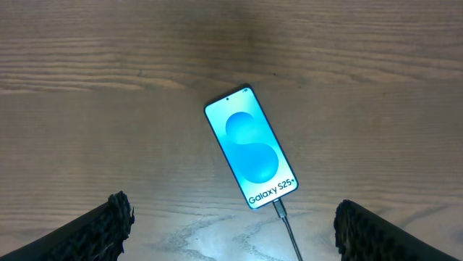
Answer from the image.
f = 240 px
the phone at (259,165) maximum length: 16.0 centimetres
